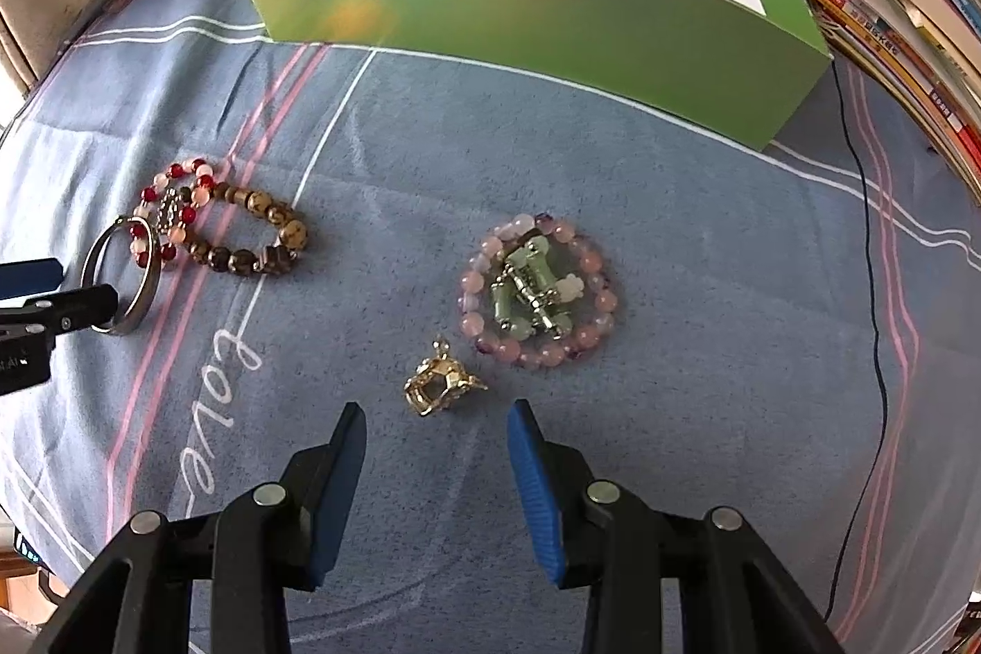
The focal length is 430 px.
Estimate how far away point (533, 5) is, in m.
0.140
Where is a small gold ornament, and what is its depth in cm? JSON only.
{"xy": [441, 381], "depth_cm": 13.2}
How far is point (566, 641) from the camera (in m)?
0.111
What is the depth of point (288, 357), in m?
0.150
